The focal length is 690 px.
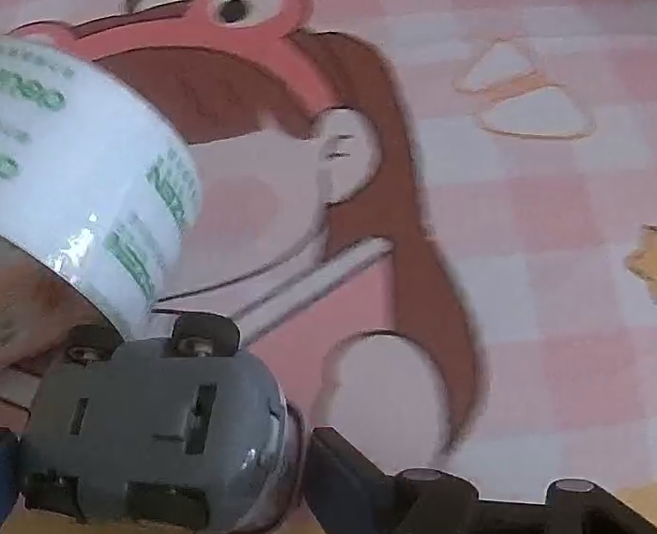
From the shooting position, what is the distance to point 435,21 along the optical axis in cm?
24.9

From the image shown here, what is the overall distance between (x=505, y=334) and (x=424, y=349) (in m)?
0.023

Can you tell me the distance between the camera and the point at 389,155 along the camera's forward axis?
219mm

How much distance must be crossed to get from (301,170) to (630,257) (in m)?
0.105

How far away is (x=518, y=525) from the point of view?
0.284 ft

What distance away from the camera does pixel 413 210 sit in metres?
0.208

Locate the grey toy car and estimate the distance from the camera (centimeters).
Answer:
(158,434), 11.6 centimeters

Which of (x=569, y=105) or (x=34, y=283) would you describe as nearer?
(x=34, y=283)

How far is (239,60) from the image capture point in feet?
0.810

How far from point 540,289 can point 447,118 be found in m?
0.066

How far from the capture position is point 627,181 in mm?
208

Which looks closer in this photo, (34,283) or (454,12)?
(34,283)

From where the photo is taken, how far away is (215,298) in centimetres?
19.8

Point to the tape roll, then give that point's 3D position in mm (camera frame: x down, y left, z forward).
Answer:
(31, 172), at (-20, 61, 137)

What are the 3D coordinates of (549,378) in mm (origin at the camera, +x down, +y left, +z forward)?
(29, -60, 179)

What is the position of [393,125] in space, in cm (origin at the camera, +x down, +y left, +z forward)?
(-4.5, -2.2, 22.5)

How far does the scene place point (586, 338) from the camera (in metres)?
0.183

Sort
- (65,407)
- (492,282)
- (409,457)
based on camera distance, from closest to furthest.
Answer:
1. (65,407)
2. (409,457)
3. (492,282)

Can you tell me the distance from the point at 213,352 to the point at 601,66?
7.20 inches
